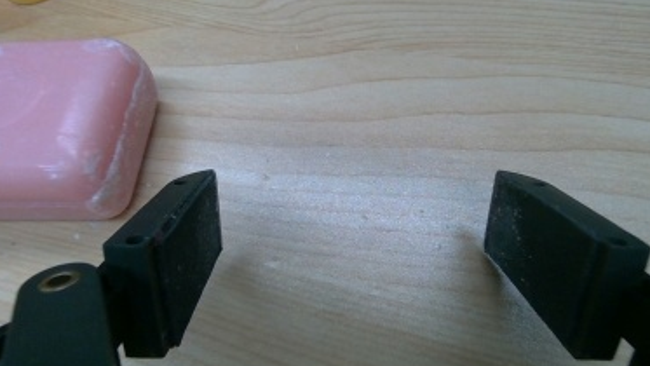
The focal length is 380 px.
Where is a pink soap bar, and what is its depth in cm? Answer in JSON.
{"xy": [54, 98], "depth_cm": 10.4}
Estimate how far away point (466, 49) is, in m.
0.141
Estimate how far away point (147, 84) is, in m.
0.121
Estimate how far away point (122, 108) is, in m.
0.109
